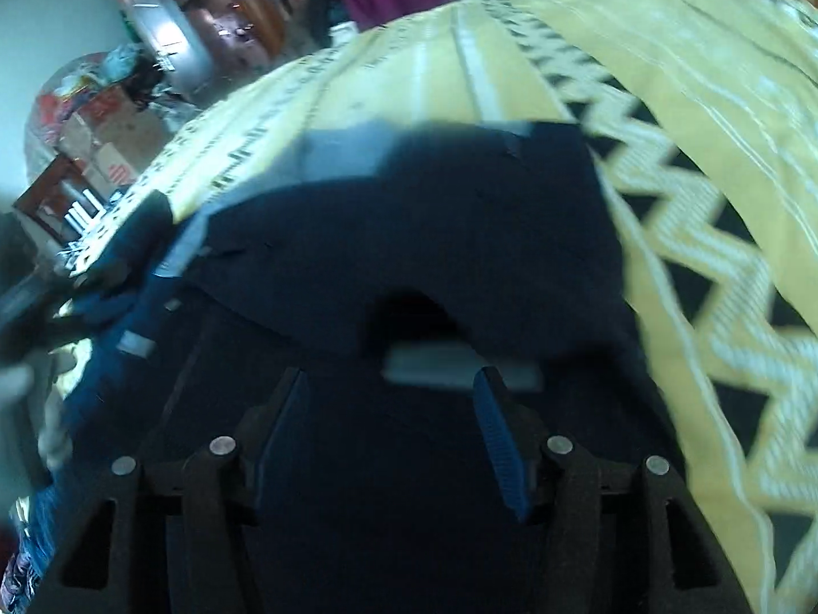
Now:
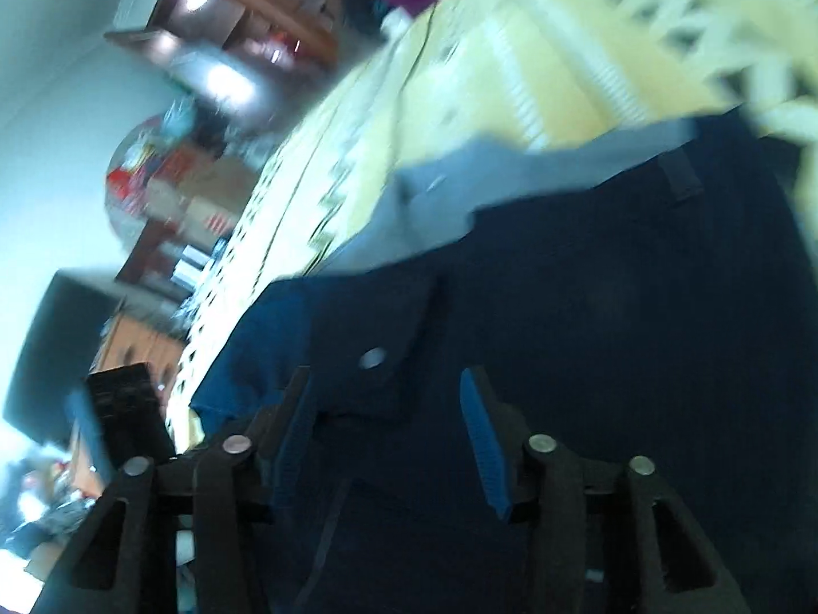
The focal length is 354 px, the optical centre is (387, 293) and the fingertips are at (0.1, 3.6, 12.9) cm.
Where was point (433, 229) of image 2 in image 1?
[319, 172]
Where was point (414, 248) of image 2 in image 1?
[300, 180]
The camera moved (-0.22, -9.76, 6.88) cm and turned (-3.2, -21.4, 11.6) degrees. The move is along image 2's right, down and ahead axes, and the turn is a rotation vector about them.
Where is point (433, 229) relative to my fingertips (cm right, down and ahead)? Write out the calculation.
In image 1: (319, 172)
Lens distortion: too large to triangulate
Depth by eye ~ 30.4 cm
Right of the camera = (x - centre x) * depth / focal length = (433 - 387) * 30.4 / 354 = 4.0 cm
Down from the camera = (y - centre y) * depth / focal length = (229 - 293) * 30.4 / 354 = -5.5 cm
From the fingertips = (right, down, depth) - fingertips = (4.0, -5.5, 30.4) - (0.1, 3.6, 12.9) = (3.9, -9.1, 17.5) cm
Between the fingers? no
